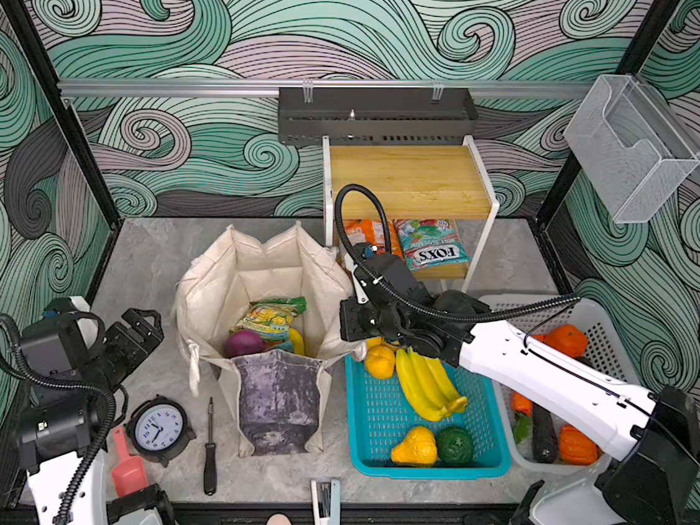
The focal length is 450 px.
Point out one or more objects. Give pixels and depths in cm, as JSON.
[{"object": "black alarm clock", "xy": [157, 428], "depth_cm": 84.7}, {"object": "black handled screwdriver", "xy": [211, 452], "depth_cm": 83.6}, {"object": "yellow pear", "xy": [419, 447], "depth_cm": 79.3}, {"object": "white stapler", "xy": [326, 494], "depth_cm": 77.3}, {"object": "silver aluminium rail", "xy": [562, 89], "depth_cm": 96.5}, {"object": "green avocado", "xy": [454, 446], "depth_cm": 79.8}]
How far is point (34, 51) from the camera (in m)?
0.889
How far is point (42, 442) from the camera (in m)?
0.457
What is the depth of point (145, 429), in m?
0.848
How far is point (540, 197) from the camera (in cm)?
122.3
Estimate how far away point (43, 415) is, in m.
0.470
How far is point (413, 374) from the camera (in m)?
0.911
